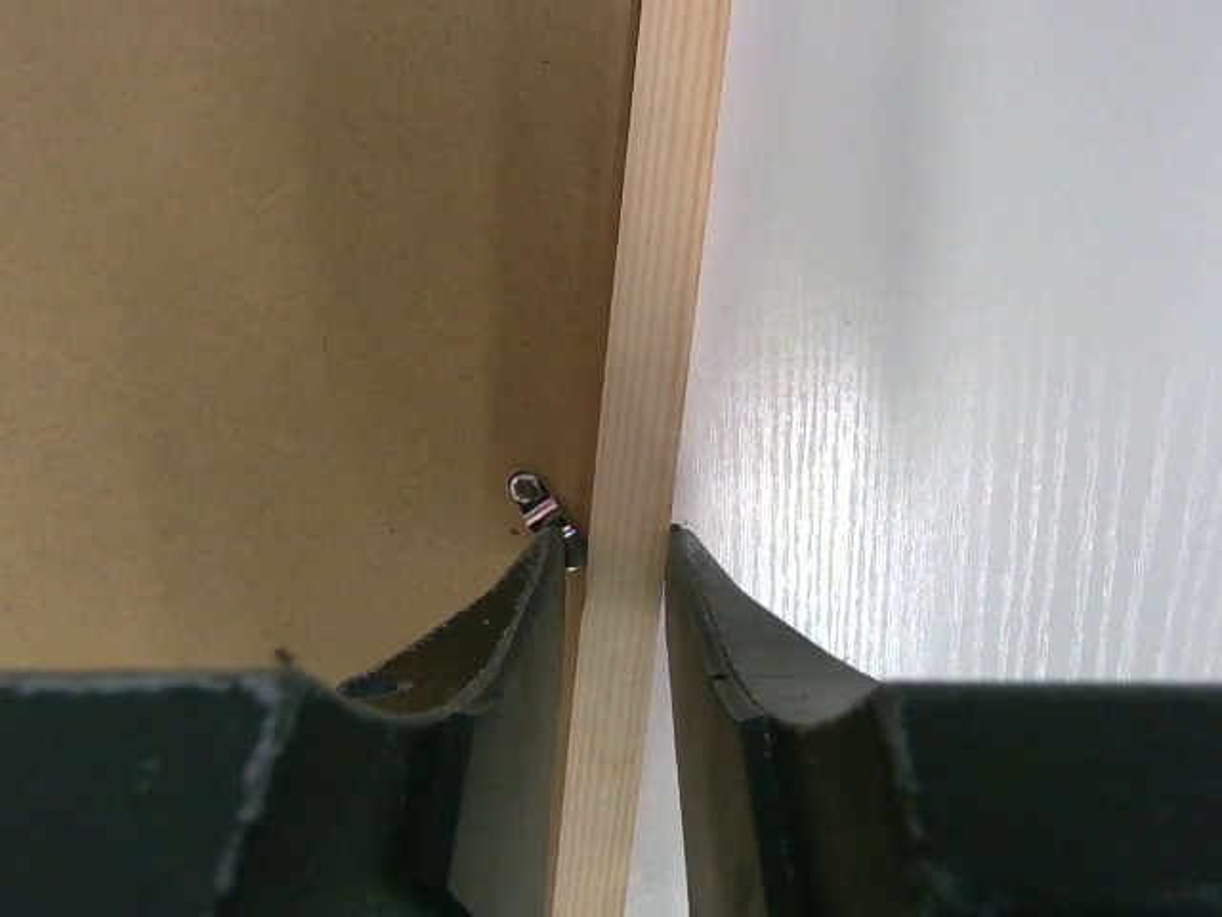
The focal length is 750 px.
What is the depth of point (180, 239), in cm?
14.9
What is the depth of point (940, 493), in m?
0.151
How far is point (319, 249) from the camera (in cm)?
14.8
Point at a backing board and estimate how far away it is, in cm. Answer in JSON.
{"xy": [287, 287], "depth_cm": 15.0}
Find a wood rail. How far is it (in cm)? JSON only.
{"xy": [659, 249], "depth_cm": 14.2}
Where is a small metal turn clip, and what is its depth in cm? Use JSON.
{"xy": [535, 497], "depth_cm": 15.4}
